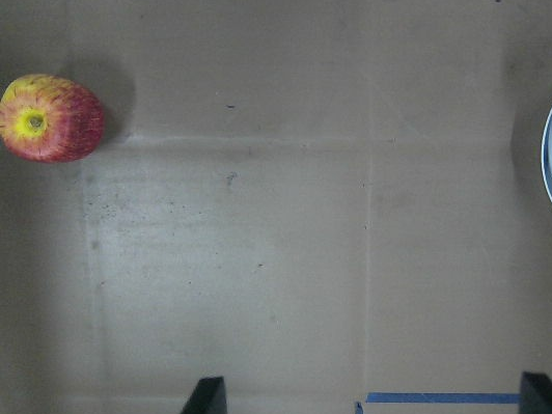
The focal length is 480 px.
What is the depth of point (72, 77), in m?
0.403
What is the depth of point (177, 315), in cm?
43.6
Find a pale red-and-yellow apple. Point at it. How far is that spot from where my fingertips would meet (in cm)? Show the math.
Where the fingertips would meet: pixel (370, 387), depth ≈ 16.0 cm
Pale red-and-yellow apple: pixel (52, 118), depth ≈ 34.9 cm
Forward = object depth - fingertip depth = 34.9 - 16.0 = 18.9 cm
Right of the fingertips ≈ -21.6 cm
Down from the fingertips ≈ -12.7 cm
Straight-line distance = sqrt(forward^2 + right^2 + down^2) = sqrt(18.9^2 + (-21.6)^2 + (-12.7)^2) = 31.4 cm
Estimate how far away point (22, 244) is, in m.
0.425
